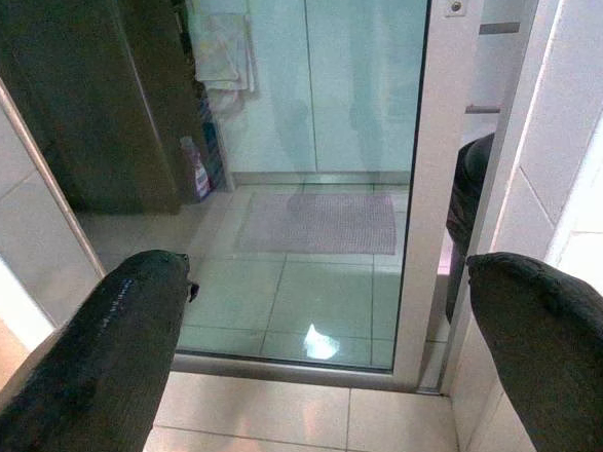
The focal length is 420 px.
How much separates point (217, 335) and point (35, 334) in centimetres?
35.3

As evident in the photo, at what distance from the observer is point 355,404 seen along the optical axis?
0.812 metres

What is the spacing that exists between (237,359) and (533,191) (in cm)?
69.7

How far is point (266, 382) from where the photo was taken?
2.791ft

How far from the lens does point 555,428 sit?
0.243 ft

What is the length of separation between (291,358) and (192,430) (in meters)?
0.240

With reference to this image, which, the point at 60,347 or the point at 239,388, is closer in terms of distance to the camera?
the point at 60,347

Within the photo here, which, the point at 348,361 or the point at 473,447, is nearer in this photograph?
the point at 473,447

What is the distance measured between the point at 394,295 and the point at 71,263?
0.553 metres

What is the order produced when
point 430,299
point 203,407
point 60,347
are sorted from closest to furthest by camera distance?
point 60,347 → point 430,299 → point 203,407

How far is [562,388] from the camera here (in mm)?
71

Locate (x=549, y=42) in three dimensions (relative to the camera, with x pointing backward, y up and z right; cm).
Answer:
(-34.0, 15.0, 20.2)

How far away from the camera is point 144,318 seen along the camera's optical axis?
0.240 ft

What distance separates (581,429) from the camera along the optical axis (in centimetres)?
6.8

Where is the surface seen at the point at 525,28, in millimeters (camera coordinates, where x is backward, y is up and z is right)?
(-360, 171, 194)

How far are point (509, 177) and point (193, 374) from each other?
0.739 metres

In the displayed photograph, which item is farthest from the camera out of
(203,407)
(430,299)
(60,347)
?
(203,407)

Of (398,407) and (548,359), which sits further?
(398,407)

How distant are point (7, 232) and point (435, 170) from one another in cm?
56.8

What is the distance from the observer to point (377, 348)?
0.820 metres

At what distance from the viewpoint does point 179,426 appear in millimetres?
838

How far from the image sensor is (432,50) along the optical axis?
403mm

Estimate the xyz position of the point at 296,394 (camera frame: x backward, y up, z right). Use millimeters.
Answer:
(-841, -340, -11)
